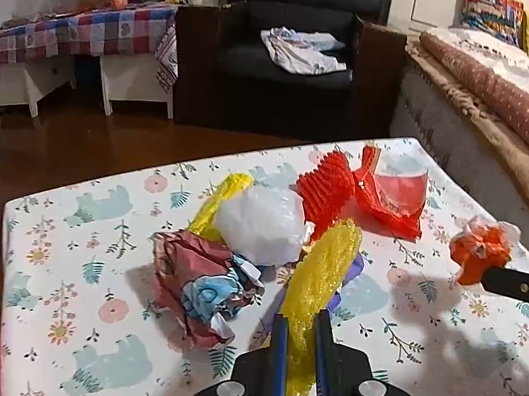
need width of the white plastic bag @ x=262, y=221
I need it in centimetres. The white plastic bag @ x=262, y=221: about 5.7 centimetres.
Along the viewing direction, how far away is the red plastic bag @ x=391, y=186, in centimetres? Maybe 37.7 centimetres.
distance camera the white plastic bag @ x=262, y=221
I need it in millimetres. About 228 millimetres.
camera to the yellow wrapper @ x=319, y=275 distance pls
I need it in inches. 5.9 inches.
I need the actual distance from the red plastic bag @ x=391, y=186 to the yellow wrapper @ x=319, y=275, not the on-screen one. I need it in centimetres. Roughly 25.5 centimetres.
